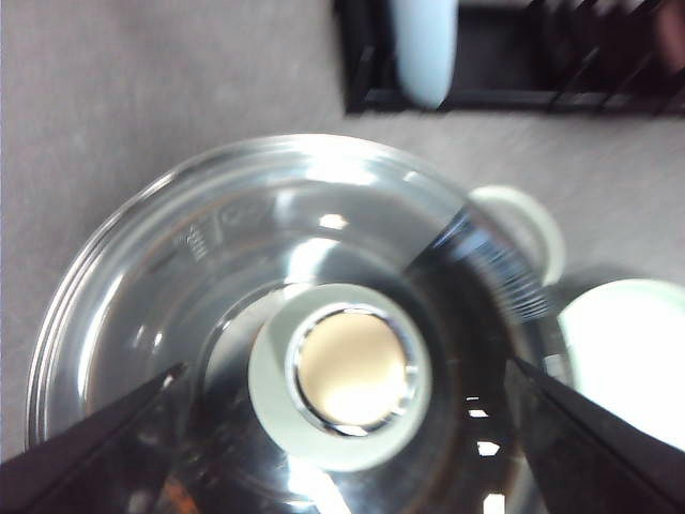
Query: Where along the depth axis is the spot at (434,218), counting from the camera? [metres] Answer in JSON.
Result: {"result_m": 0.267}
Query: I need the actual distance from the spot at (434,218) to the spot at (119,58), not the on-screen one. [metres] Answer in JSON.
Result: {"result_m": 0.307}
Query: Depth difference? the spot at (173,102) vs. the spot at (401,323). [metres] Answer in JSON.
Result: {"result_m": 0.213}
